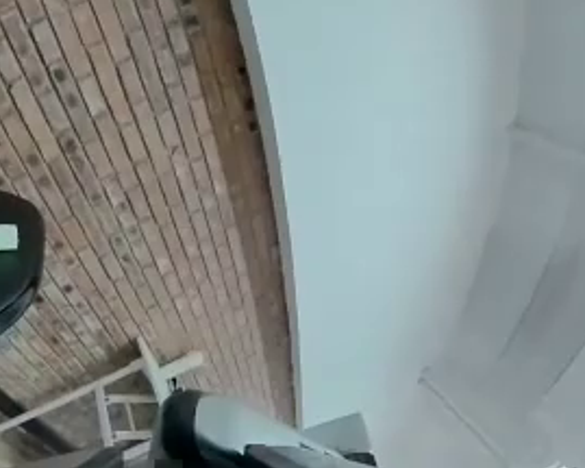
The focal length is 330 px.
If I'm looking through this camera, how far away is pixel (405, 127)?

I'd say 1.36 metres.

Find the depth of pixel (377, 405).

It's roughly 2.72 metres from the lens.

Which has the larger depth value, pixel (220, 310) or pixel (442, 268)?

That's pixel (442, 268).

